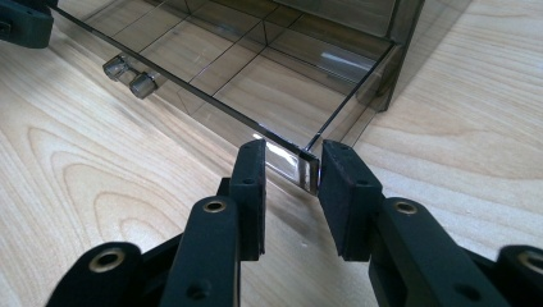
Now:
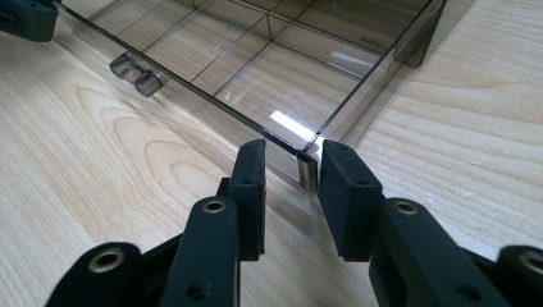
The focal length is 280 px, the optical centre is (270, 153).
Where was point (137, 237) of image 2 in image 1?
hidden
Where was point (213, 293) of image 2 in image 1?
on the gripper
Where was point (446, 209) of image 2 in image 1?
hidden
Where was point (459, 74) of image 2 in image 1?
[426, 119]
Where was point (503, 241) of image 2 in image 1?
out of view
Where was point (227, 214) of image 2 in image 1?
on the gripper
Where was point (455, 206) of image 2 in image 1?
hidden
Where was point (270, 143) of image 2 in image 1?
on the gripper
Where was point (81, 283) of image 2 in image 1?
on the gripper
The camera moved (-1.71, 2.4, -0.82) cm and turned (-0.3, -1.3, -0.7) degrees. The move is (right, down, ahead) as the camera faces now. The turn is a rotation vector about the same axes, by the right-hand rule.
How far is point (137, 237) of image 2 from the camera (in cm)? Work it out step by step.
Match in image 1: hidden, so can't triangulate
Estimated depth ≈ 11.8 cm
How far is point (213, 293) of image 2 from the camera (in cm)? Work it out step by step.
Match in image 1: it moves with the camera, so can't triangulate
Estimated depth ≈ 4.6 cm
